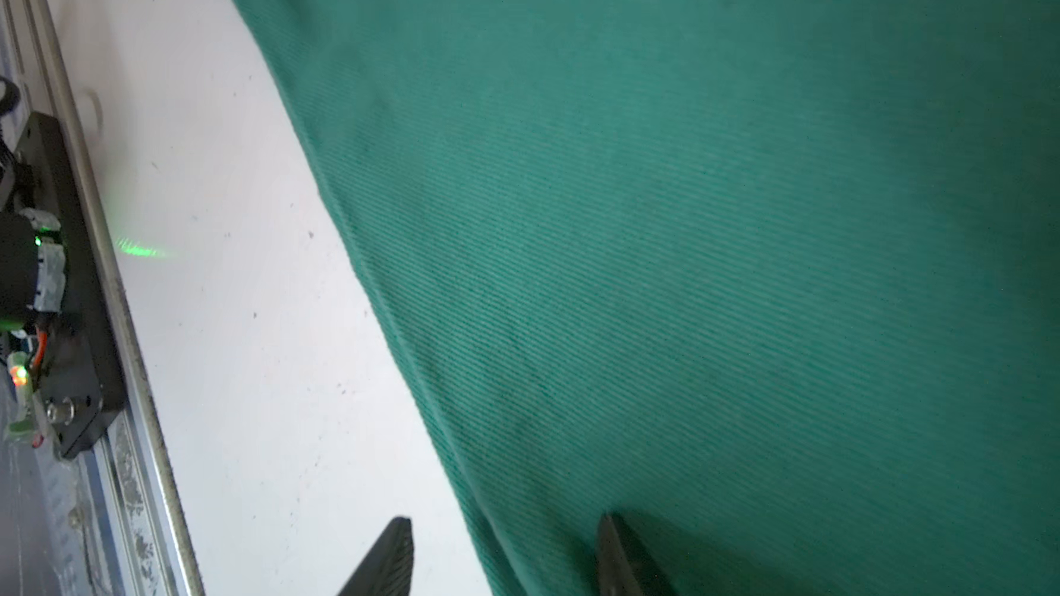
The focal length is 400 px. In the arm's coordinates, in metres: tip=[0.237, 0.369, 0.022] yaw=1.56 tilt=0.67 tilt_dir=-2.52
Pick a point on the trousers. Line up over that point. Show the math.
Trousers: at (722, 275)
Spot straight below the gripper: (511, 523)
Gap right in the image ≈ 0.049 m
Gap up in the image ≈ 0.057 m
Image right, in the arm's axes = (cos(yaw), sin(yaw)) = (cos(1.56), sin(1.56)) = (0.011, 1.000)
Image up, in the arm's axes = (-sin(yaw), cos(yaw)) = (-1.000, 0.011)
Move = gap right × image right + gap up × image up = 0.049 × (0.011, 1.000) + 0.057 × (-1.000, 0.011) = (-0.056, 0.050) m
Goal = tip + move = (0.237, 0.369) + (-0.056, 0.050) = (0.181, 0.419) m
Length of the move = √((-0.056)² + 0.050²) = 0.075 m
Already lined up (within 0.02 m)? 0.075 ≥ 0.02, so no
